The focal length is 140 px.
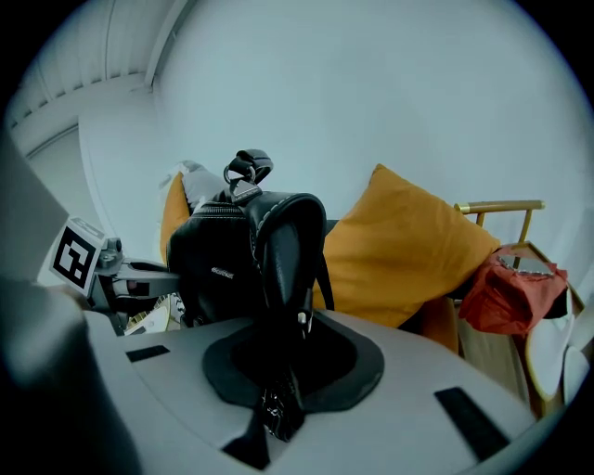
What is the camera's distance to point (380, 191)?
1.154 ft

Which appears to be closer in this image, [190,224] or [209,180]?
[190,224]

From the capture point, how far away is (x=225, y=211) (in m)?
0.14

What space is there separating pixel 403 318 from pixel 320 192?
0.50 m

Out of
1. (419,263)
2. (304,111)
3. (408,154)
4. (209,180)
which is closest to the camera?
(419,263)

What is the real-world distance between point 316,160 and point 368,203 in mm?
265

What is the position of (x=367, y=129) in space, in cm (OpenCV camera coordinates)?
(21.7, -34.0, 34.5)

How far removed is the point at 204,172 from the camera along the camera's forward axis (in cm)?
62.2

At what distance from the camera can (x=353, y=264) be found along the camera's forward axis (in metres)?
0.36

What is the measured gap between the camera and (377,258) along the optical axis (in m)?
0.31

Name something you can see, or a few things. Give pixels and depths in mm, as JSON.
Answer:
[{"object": "orange pillow", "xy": [408, 251], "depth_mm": 259}, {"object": "backpack", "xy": [224, 261], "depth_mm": 142}]

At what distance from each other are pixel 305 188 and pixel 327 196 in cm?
9.9

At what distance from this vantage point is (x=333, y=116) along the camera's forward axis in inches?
14.60

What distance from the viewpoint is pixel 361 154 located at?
1.303 ft

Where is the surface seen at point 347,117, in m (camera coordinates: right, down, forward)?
(0.161, -0.388, 0.352)

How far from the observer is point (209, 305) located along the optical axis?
0.504 feet

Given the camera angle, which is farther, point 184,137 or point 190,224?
point 184,137

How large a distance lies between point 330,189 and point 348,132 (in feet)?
0.71
